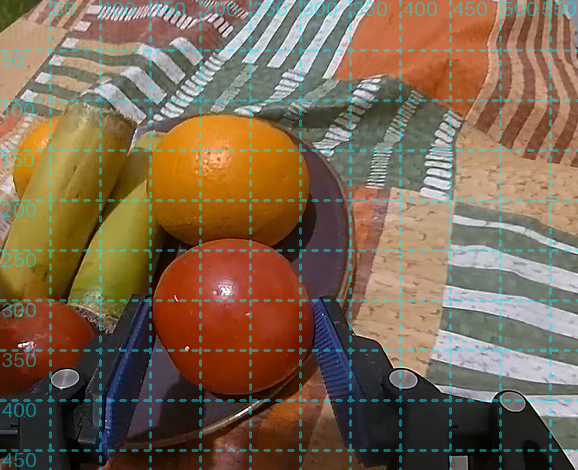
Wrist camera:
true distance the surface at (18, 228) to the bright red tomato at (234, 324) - 0.114 metres
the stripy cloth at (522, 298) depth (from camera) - 0.149 metres
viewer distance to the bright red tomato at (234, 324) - 0.099 metres
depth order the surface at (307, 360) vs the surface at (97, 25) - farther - The surface at (97, 25)
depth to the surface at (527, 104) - 0.239 metres
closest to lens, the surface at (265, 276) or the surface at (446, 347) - The surface at (265, 276)
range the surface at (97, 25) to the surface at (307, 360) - 0.378 metres
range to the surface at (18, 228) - 0.139 metres
